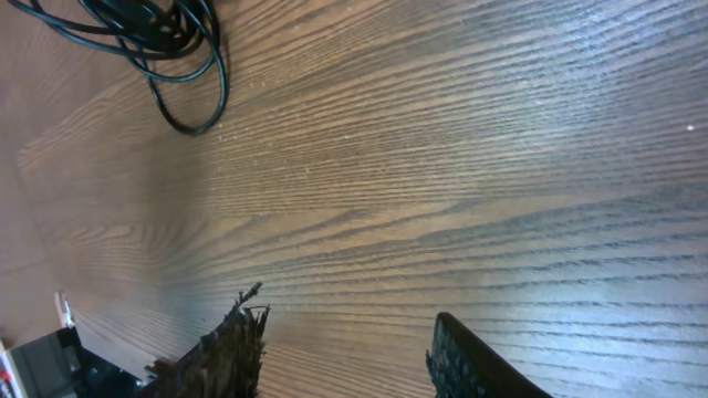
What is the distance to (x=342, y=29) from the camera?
8.16 inches

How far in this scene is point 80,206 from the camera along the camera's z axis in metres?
0.557

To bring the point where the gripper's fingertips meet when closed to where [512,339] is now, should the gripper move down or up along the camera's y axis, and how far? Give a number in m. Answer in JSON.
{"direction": "down", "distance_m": 0.043}

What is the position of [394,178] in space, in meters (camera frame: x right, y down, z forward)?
(0.026, -0.011, 0.212)

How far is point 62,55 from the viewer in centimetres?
45.3

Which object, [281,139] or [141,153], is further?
[141,153]

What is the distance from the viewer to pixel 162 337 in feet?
1.605

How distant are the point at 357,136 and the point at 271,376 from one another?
25.9cm

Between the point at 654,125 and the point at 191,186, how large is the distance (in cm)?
34.2

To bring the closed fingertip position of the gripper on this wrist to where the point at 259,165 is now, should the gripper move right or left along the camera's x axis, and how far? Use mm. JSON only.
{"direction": "left", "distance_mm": 71}

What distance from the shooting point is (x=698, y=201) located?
13.6 centimetres

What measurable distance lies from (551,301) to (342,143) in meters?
0.145

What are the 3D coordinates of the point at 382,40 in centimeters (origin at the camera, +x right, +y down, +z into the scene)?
(1.7, -8.5, 19.5)

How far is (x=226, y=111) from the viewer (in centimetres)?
28.7

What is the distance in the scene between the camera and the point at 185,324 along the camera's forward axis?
43.2 centimetres

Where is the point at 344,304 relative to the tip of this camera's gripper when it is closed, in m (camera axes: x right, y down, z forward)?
(-0.004, 0.044, 0.167)

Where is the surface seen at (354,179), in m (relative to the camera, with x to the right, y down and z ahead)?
(0.002, -0.011, 0.229)

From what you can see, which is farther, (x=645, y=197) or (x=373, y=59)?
(x=373, y=59)

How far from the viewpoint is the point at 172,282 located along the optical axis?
0.426 m

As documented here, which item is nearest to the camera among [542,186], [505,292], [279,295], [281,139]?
[542,186]

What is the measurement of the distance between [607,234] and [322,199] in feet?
0.534

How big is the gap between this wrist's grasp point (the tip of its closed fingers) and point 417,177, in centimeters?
12.3

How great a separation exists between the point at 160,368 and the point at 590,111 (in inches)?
23.43

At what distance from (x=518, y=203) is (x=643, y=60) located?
0.243 ft

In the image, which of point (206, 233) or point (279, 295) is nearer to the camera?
point (279, 295)

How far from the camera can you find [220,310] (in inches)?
14.64

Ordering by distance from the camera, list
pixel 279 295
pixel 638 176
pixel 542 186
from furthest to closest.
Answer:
pixel 279 295, pixel 542 186, pixel 638 176
